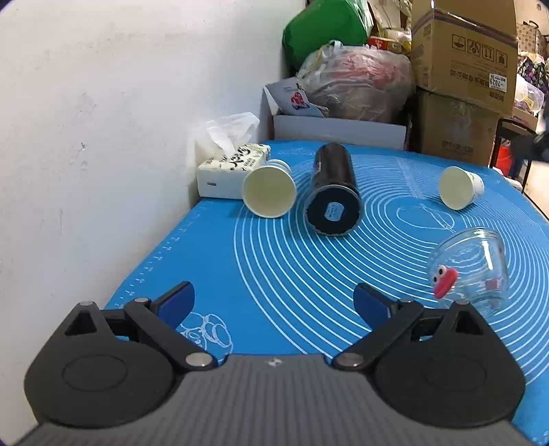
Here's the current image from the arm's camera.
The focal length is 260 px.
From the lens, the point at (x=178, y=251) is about 287 mm away.
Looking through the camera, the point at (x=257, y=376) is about 54 mm away.
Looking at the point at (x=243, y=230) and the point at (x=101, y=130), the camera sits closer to the point at (x=101, y=130).
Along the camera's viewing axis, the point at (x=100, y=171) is 219 mm out.
